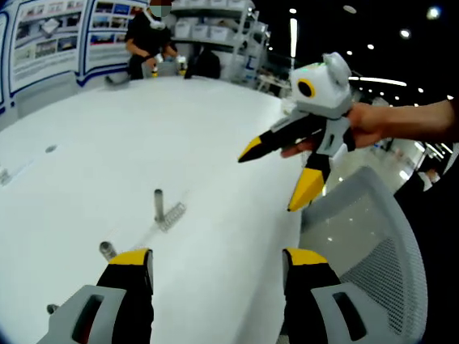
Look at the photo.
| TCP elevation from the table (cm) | 10.1 |
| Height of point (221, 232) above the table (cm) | 0.0 |
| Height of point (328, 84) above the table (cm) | 22.9 |
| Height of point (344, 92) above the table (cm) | 23.0 |
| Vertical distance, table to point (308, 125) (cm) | 16.5 |
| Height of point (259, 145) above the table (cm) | 11.1 |
